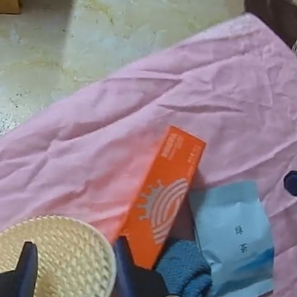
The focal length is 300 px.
Looking at this photo, is the pink-clothed table at (24, 155) farther from the camera than the spot at pixel (195, 20)? Yes or no? No
For the log: distance between the cream round bristle brush at (72, 261) and the pink-clothed table at (24, 155)? I need it in millimetres. Measured point to point, the cream round bristle brush at (72, 261) and the pink-clothed table at (24, 155) are 75 millimetres apart.
From where this photo was taken, how far away is the cream round bristle brush at (72, 261)? I need it in millimetres. The camera sees the cream round bristle brush at (72, 261) at a depth of 114 millimetres.
Measure how far the orange carton at (162, 203) and the light blue tea sachet at (237, 237) are from each other. I need it in millimetres. The Euclidean distance from the orange carton at (162, 203) to the light blue tea sachet at (237, 237) measures 54 millimetres.
Tell me the distance from the viewpoint to the orange carton at (162, 203). I need it in millimetres. The camera is separated from the orange carton at (162, 203) by 148 millimetres.
What's the z-distance of the blue cloth at (186, 271) from the camera? I need it in millimetres. The blue cloth at (186, 271) appears at a camera distance of 130 millimetres.
Find the distance between the spot at pixel (144, 53) and the camera. I need it in millimetres. The spot at pixel (144, 53) lies at roughly 1243 millimetres from the camera.
distance from camera to the spot at pixel (86, 56)? I need it in millimetres. The distance from the camera to the spot at pixel (86, 56) is 1157 millimetres.
